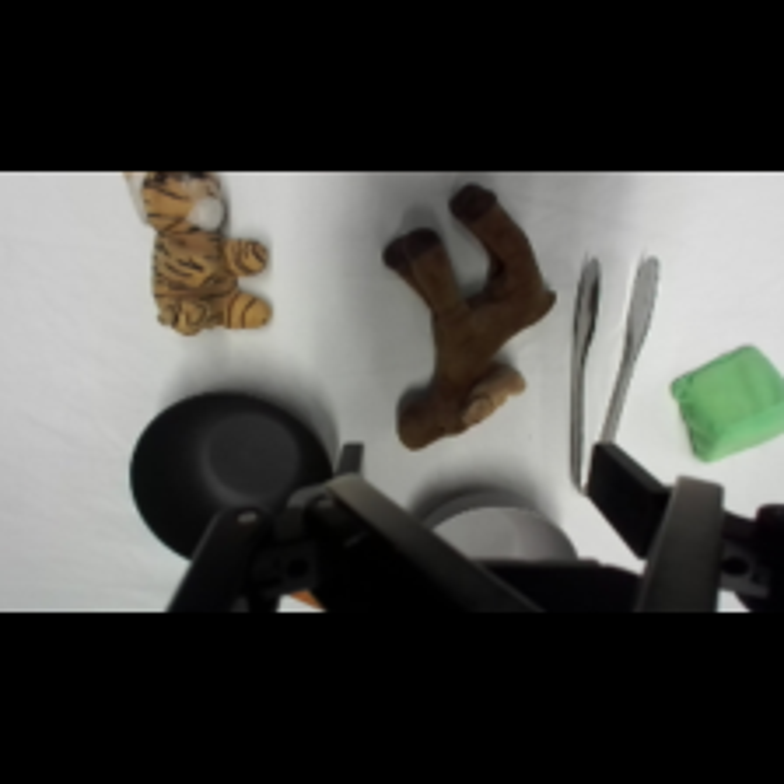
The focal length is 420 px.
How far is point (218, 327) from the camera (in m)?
0.387
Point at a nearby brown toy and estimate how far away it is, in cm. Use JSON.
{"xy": [467, 316], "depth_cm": 34.2}
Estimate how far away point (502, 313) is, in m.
0.349
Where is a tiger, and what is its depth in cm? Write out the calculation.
Pixel: (197, 253)
Edge pixels: (153, 260), (252, 238)
Apparent size = √((252 − 153)² + (260 − 238)²) = 101 px
Actual size ≈ 7.5 cm
Depth = focal length × actual size ÷ apparent size = 420 × 7.5 ÷ 101 = 31.2 cm
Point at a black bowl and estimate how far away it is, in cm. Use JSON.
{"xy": [225, 470], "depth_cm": 42.2}
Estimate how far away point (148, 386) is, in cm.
40.0
